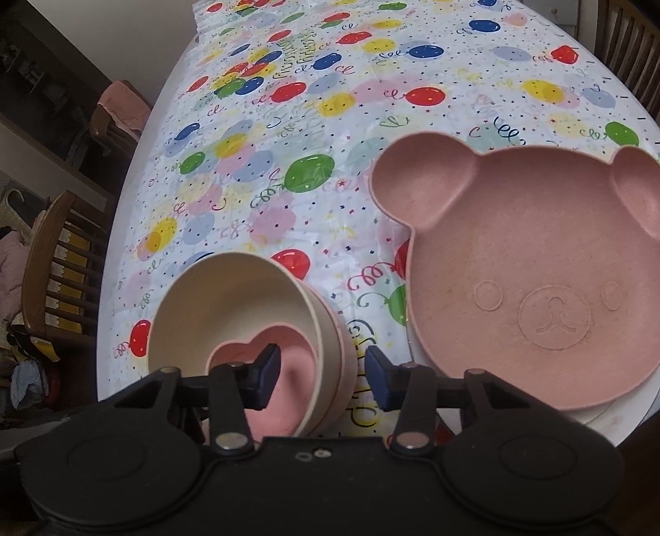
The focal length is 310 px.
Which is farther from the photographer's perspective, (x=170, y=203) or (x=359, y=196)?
(x=170, y=203)

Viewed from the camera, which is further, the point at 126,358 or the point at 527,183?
the point at 126,358

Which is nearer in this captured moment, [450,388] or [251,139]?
[450,388]

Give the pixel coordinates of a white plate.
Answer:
[598,417]

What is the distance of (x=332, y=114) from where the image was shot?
0.978 feet

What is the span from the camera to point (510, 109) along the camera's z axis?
22.7cm

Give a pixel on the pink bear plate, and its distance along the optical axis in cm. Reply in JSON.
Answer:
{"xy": [536, 256], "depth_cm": 16.1}

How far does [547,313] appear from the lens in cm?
15.1

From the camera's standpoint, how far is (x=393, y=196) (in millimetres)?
182

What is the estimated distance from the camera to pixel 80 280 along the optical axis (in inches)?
50.27

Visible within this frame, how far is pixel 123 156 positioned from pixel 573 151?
112.7 centimetres

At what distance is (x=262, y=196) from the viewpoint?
291 mm

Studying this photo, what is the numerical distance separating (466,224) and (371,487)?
171 mm

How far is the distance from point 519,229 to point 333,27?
18.16 inches

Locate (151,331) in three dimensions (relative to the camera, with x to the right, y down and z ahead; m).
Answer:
(-0.101, 0.030, 0.159)

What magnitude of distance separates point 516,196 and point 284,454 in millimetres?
195

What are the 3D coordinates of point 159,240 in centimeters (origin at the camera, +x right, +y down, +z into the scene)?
(-19.8, -4.9, 33.2)

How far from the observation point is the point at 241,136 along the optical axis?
0.341 metres

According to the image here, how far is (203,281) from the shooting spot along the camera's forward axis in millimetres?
158
